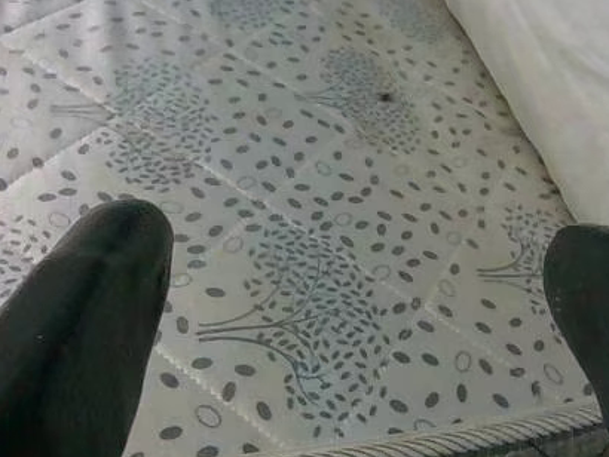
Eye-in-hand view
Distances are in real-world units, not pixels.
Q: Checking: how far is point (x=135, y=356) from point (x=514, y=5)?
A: about 36.6 cm
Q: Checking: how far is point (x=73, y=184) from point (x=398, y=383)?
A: about 18.8 cm
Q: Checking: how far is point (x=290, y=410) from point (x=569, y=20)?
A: about 26.2 cm
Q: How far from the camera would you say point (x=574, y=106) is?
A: about 33.0 cm
